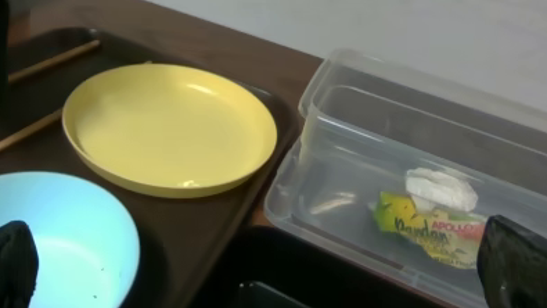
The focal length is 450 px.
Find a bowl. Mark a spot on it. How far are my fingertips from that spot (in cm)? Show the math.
Where the fingertips would meet: at (247, 260), depth ≈ 9.5 cm
Bowl: at (171, 131), depth ≈ 40.5 cm
Forward = object depth - fingertip depth = 40.5 - 9.5 = 31.0 cm
Right of the fingertips ≈ -6.9 cm
Down from the fingertips ≈ -0.2 cm
Distance = √(forward² + right² + down²) = √(31.0² + (-6.9)² + (-0.2)²) = 31.8 cm
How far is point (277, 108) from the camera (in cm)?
46.9
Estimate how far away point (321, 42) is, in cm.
60.9
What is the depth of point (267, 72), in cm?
54.9
